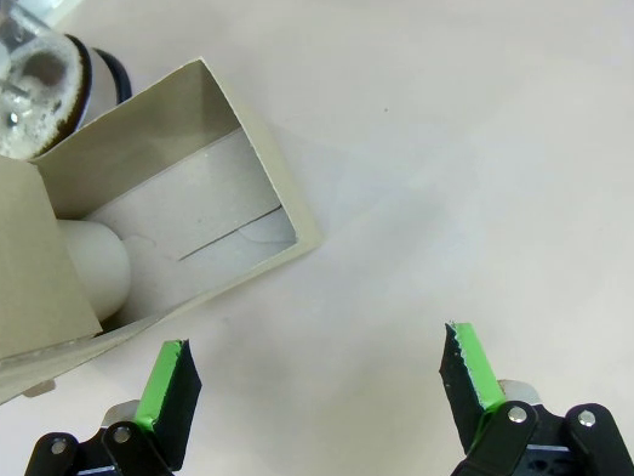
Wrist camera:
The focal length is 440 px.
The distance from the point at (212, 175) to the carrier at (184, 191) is 2.0 centimetres.
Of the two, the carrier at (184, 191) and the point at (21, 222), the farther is the carrier at (184, 191).
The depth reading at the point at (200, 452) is 24.7 centimetres.
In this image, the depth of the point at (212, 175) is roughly 25.2 centimetres.
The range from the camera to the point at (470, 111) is 23.4 centimetres.
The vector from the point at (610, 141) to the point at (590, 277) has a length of 8.4 centimetres.
